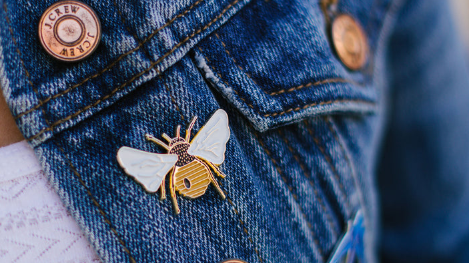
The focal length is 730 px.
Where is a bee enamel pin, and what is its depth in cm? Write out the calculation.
Location: (181, 160)
Endpoints: (133, 178), (227, 142)
Span in pixels = √((227 − 133)² + (178 − 142)²) = 101 px
True span ≈ 2.7 cm
Distance from the camera = focal length × true span ÷ span in pixels = 730 × 2.7 ÷ 101 = 19.5 cm
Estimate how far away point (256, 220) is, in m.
0.20
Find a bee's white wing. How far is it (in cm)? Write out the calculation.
Location: (145, 165)
Endpoints: (117, 158), (169, 171)
Span in pixels = √((169 − 117)² + (171 − 158)²) = 54 px
True span ≈ 1.4 cm
Distance from the camera = focal length × true span ÷ span in pixels = 730 × 1.4 ÷ 54 = 18.9 cm
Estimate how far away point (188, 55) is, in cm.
19.8
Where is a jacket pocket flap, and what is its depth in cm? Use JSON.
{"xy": [301, 35], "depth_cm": 20.9}
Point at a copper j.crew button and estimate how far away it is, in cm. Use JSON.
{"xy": [344, 32], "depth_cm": 22.1}
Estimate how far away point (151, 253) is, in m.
0.19
